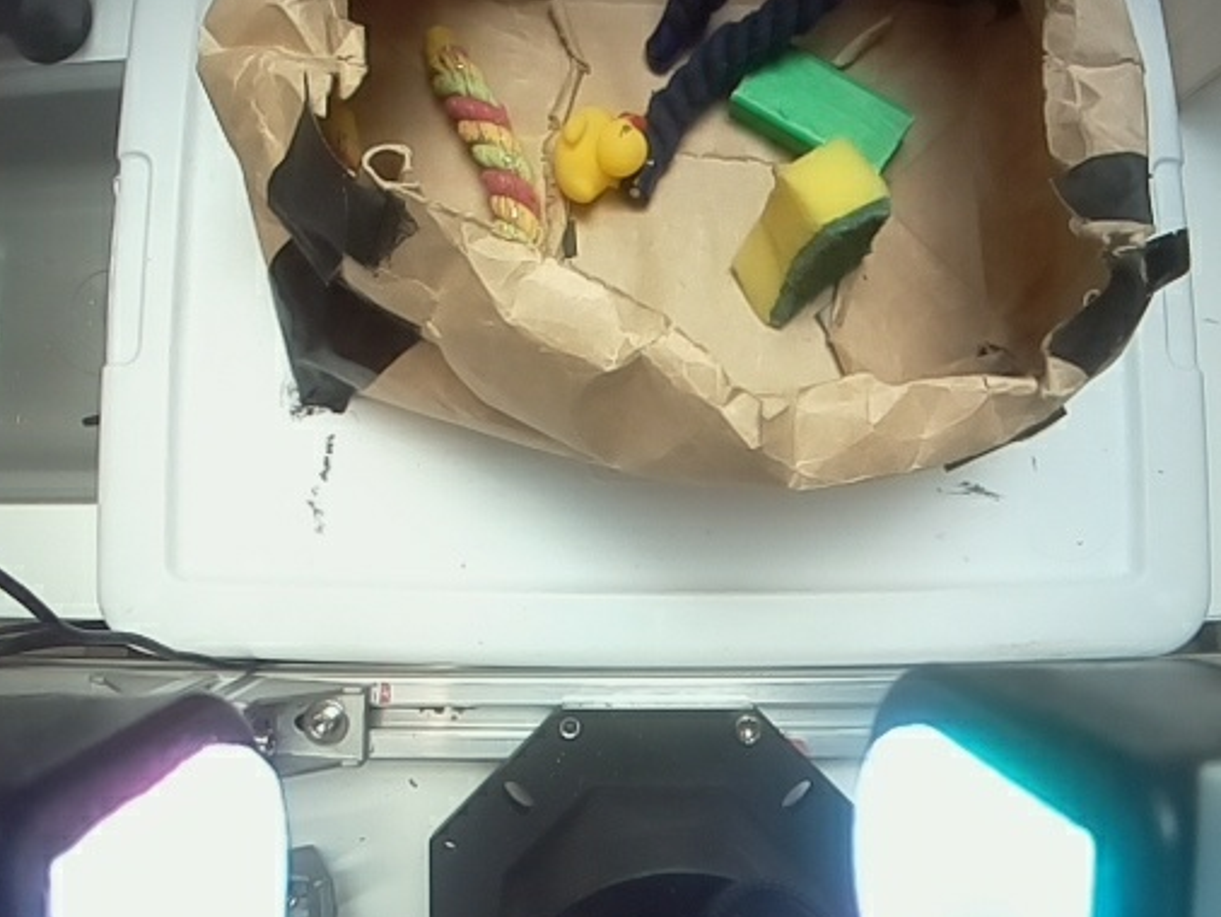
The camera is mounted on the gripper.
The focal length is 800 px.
| the yellow sponge at (x=814, y=230) measured length (mm) | 64 |
| sensor-to-green sponge at (x=819, y=104) distance (mm) | 279 |
| viewer distance to the paper bowl (mm) | 175 |
| the yellow sponge at (x=814, y=230) distance from lens (mm) | 244 |
| range the paper bowl at (x=539, y=314) to the green sponge at (x=819, y=104) (mm) | 172 |
